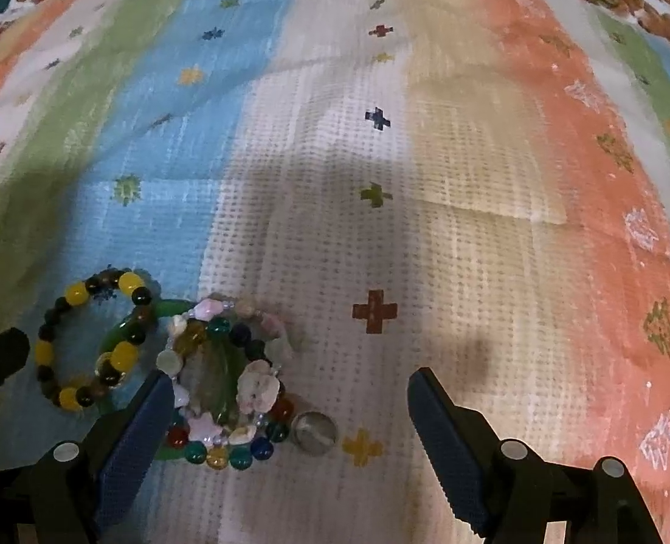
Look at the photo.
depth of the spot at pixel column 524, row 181 7.8in
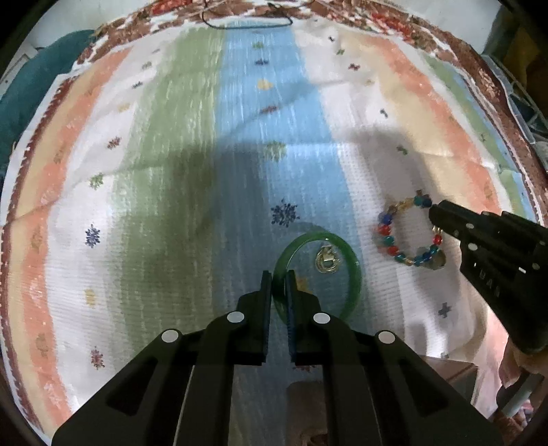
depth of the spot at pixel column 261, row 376 5.0in
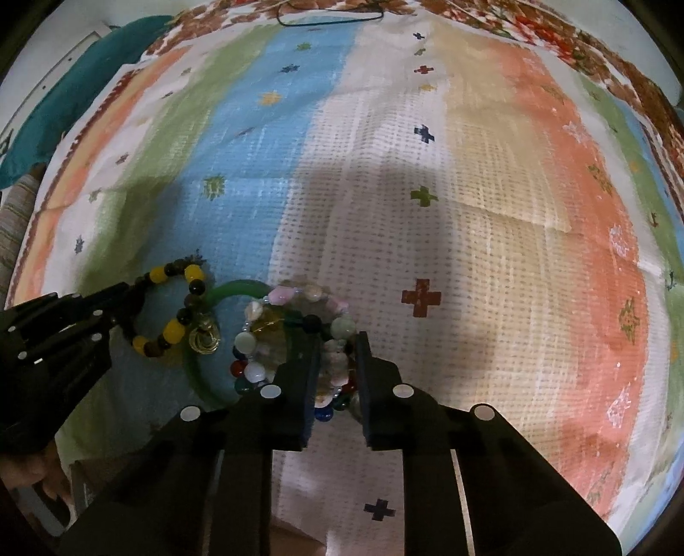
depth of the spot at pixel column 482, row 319 4.8in
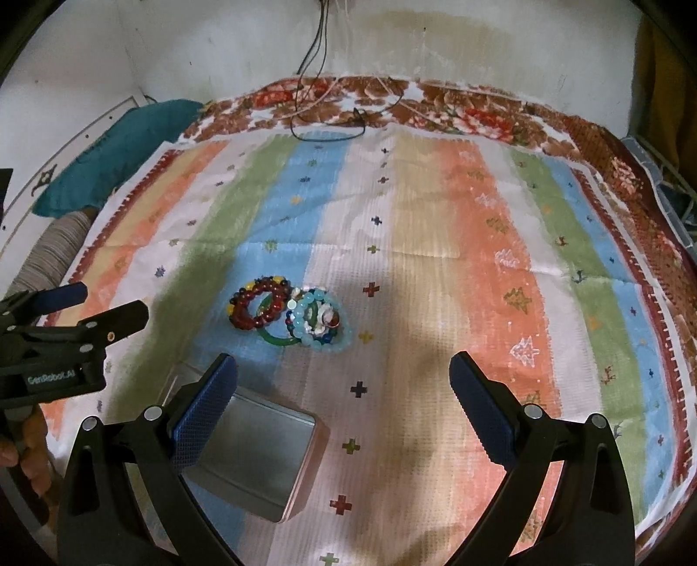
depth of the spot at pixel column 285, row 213 16.1in
